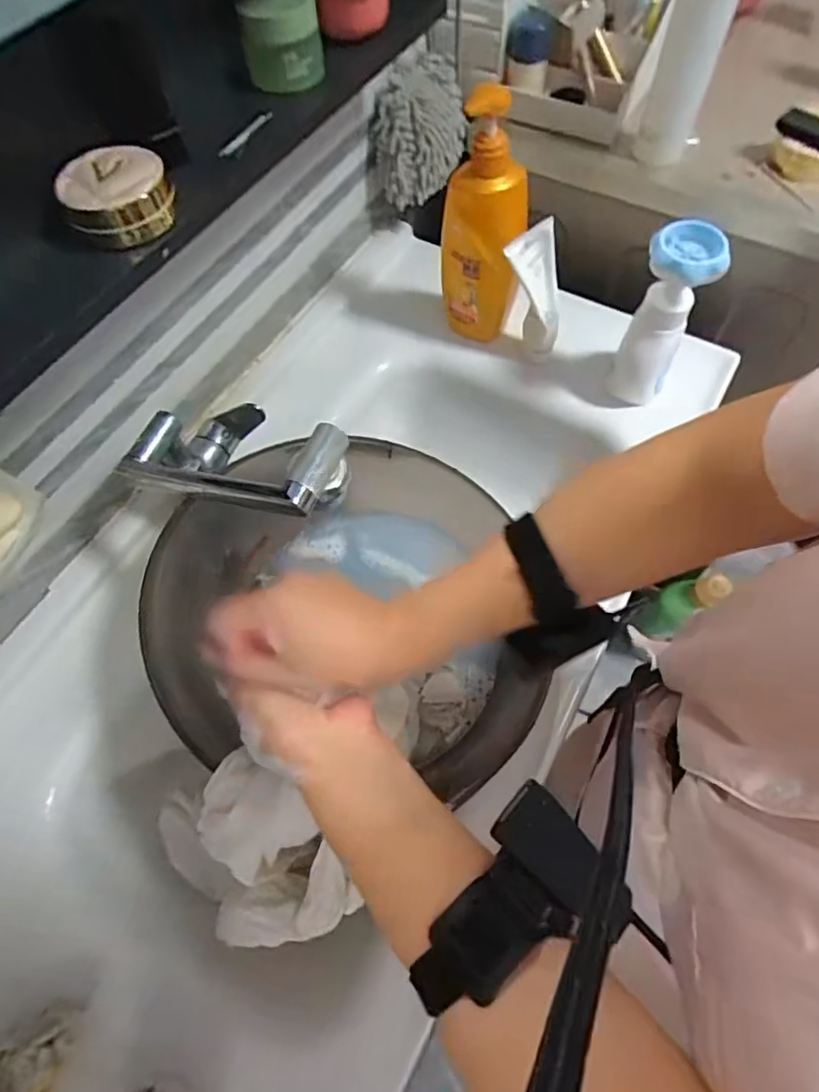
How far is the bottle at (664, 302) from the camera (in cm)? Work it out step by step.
Edge pixels: (707, 222), (610, 394)
True span ~ 20.8 cm
Span in the image = sqrt((707 - 610)**2 + (394 - 222)**2) = 197 px
Focal length ~ 570 px
Distance = focal length * true span / span in the image = 570 * 20.8 / 197 = 60.2 cm
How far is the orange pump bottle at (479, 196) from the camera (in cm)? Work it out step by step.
Edge pixels: (504, 85), (468, 339)
True span ~ 27.8 cm
Span in the image = sqrt((504 - 468)**2 + (339 - 85)**2) = 257 px
Distance = focal length * true span / span in the image = 570 * 27.8 / 257 = 61.7 cm
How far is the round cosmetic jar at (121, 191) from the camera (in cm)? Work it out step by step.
Edge pixels: (53, 194), (175, 194)
True span ~ 8.3 cm
Span in the image = 175 - 53 = 122 px
Distance = focal length * true span / span in the image = 570 * 8.3 / 122 = 38.8 cm
